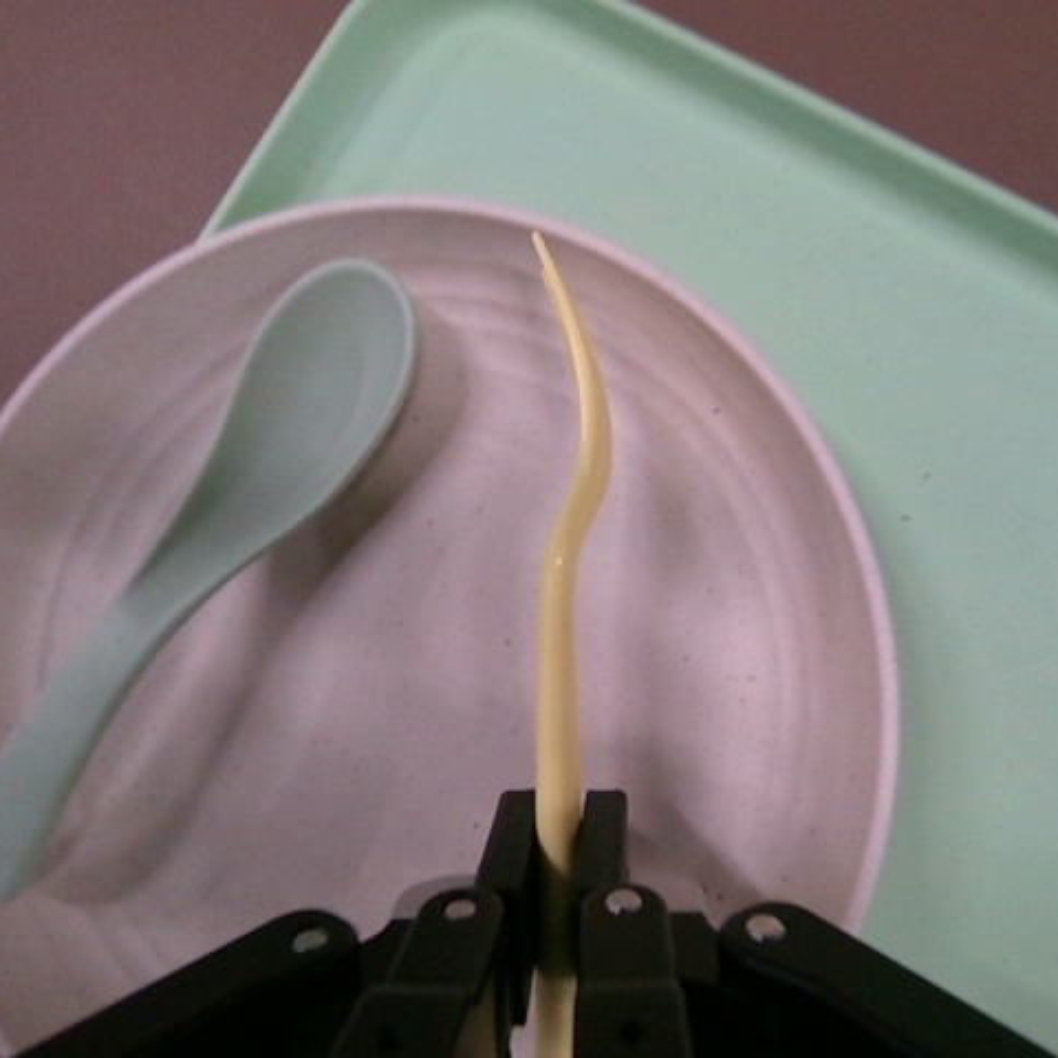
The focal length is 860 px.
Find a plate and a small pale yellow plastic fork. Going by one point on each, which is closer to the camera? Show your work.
Plate: pixel (318, 748), depth ~ 18.4 cm
Small pale yellow plastic fork: pixel (558, 732), depth ~ 15.2 cm
Compare the depths: 15.2 < 18.4
Answer: small pale yellow plastic fork
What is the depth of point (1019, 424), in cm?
17.6
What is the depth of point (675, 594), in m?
0.177
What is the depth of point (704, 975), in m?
0.108
